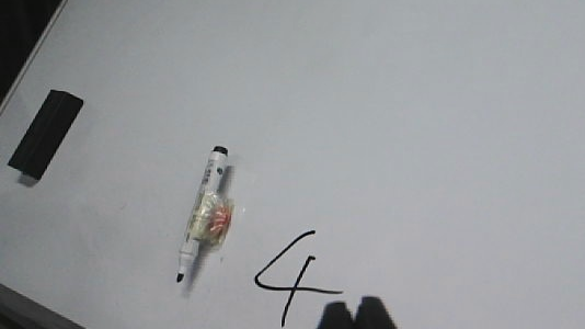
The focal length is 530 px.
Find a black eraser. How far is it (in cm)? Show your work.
Location: (44, 133)
Opposite edges: (19, 180), (69, 93)
Size in pixels = √((69 − 19)² + (180 − 93)²) = 100 px
Real size ≈ 14.1 cm
Distance from the camera = focal length × real size ÷ size in pixels = 530 × 14.1 ÷ 100 = 74.7 cm
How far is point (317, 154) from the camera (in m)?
0.47
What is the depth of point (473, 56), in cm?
42.2
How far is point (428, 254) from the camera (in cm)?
37.5
